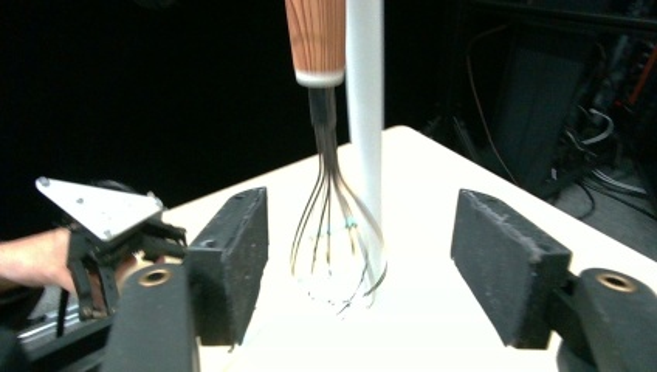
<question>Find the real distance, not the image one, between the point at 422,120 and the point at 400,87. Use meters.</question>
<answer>0.23 metres</answer>
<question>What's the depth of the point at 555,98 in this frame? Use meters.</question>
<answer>1.21 metres</answer>
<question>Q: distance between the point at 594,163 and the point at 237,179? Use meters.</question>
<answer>1.52 metres</answer>
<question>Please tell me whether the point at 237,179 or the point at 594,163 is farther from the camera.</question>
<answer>The point at 594,163</answer>
